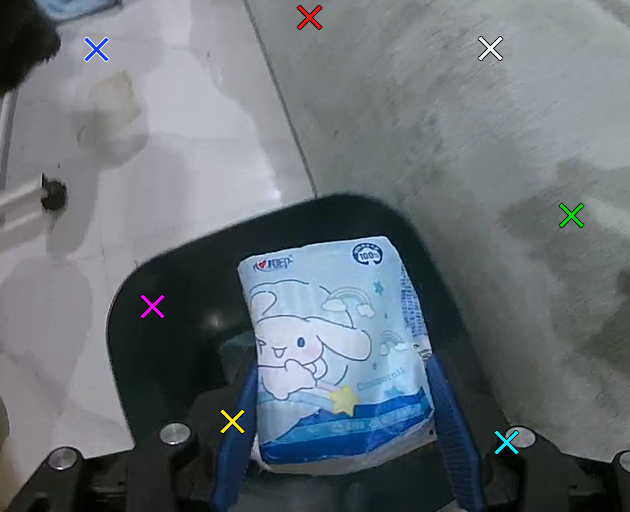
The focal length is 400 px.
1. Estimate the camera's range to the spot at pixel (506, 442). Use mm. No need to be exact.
70 millimeters.
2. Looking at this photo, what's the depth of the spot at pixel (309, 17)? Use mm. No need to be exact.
365 millimeters.
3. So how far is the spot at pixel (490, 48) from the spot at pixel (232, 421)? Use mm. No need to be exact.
207 millimeters.
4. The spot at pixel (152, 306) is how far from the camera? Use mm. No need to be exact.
262 millimeters.
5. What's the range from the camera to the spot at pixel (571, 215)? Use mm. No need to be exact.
152 millimeters.
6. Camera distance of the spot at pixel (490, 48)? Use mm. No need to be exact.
178 millimeters.
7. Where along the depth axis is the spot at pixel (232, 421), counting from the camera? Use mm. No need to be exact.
85 millimeters.
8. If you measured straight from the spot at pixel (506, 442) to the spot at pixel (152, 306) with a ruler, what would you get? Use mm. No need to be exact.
245 millimeters.
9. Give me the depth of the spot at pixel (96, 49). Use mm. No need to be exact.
667 millimeters.
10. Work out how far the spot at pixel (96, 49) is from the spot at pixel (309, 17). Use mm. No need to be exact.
573 millimeters.
